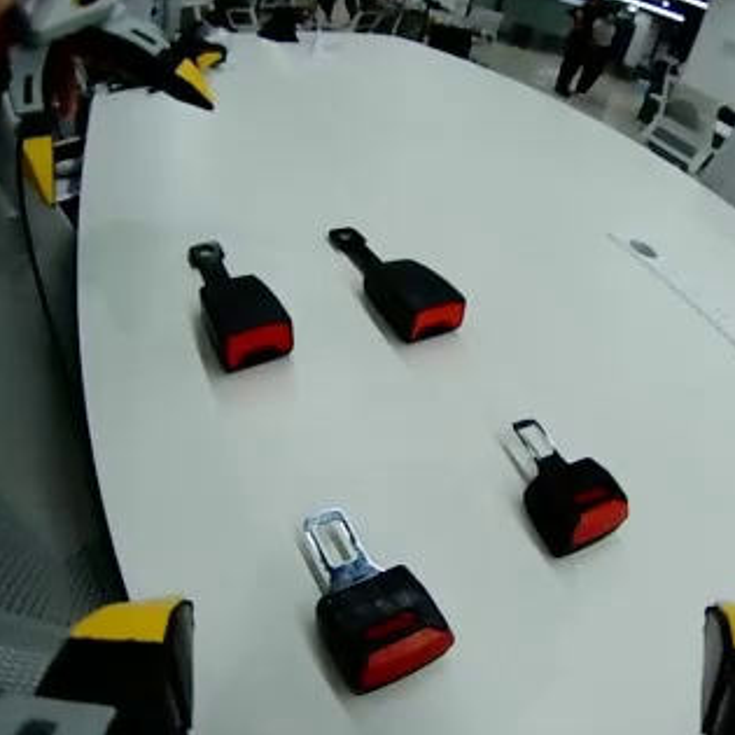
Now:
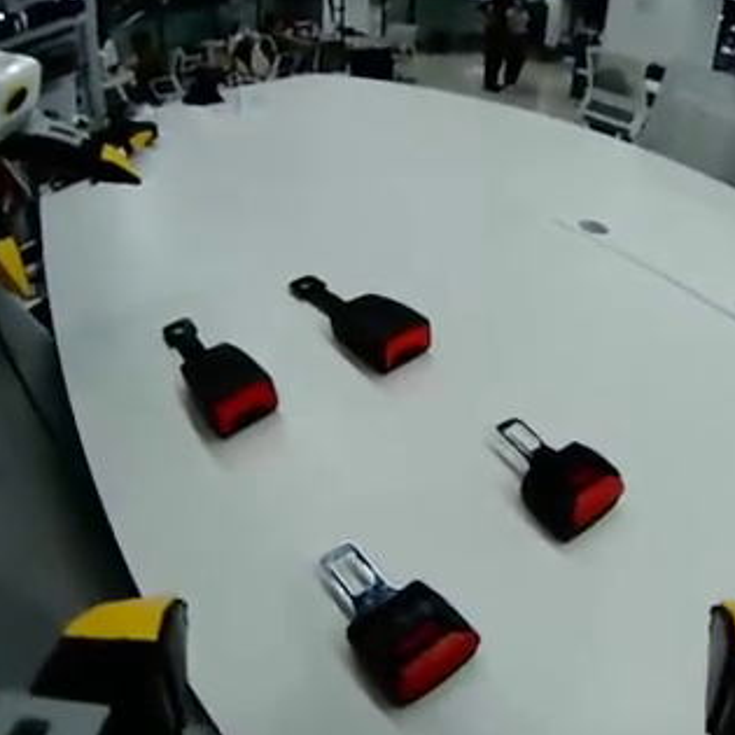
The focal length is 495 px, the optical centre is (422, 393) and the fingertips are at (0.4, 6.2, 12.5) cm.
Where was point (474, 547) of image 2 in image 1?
[467, 543]
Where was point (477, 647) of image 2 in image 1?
[450, 647]
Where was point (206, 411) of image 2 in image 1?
[217, 341]
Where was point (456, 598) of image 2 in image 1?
[437, 592]
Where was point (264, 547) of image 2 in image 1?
[246, 499]
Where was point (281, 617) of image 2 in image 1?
[249, 579]
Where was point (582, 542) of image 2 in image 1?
[576, 561]
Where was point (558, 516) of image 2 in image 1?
[557, 530]
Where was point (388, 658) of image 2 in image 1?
[356, 642]
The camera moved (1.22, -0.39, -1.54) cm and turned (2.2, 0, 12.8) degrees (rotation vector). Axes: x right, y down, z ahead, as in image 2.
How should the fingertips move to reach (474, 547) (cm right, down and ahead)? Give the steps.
In image 1: (467, 543)
Lens distortion: small
Without the rotation = (467, 543) rotated by (-2.2, 0, -12.8) degrees = (502, 550)
Shift in x = 502 - 474 = 28 px
Pixels from centre = 502 - 422 = 80 px
Depth = (focal length * move right - pixels from centre * move ahead) / shift = (495 * 1.22 - 80 * (-1.54)) / 28 = (603.9 - (-123.2)) / 28 = 727.1 / 28 = 26.0 cm
Right of the camera: about 2.9 cm
Down from the camera: about 8.4 cm
From the fingertips = (right, down, depth) - fingertips = (2.9, 8.4, 26.0) - (0.4, 6.2, 12.5) = (2.5, 2.2, 13.5) cm
Between the fingers? no
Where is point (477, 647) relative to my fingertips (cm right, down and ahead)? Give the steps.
In image 1: (450, 647)
Lens distortion: too large to triangulate
Estimated depth: about 21.2 cm
Right of the camera: about 2.6 cm
Down from the camera: about 12.1 cm
From the fingertips = (right, down, depth) - fingertips = (2.6, 12.1, 21.2) - (0.4, 6.2, 12.5) = (2.2, 5.9, 8.7) cm
Between the fingers? no
